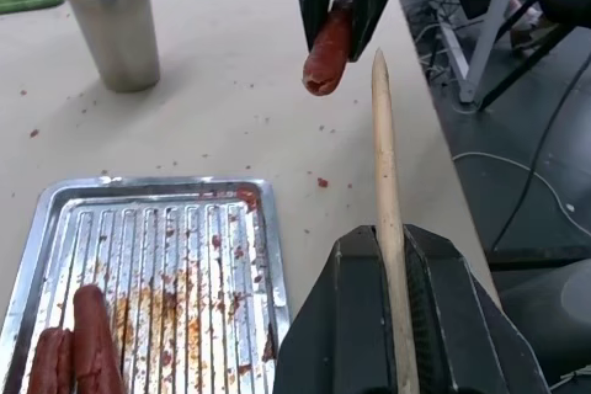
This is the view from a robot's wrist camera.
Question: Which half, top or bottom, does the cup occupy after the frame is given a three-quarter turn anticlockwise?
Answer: top

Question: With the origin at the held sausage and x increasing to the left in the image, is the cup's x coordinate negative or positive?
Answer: positive

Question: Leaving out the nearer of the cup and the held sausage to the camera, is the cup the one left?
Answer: yes

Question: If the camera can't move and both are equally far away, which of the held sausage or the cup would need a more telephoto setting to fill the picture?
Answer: the held sausage

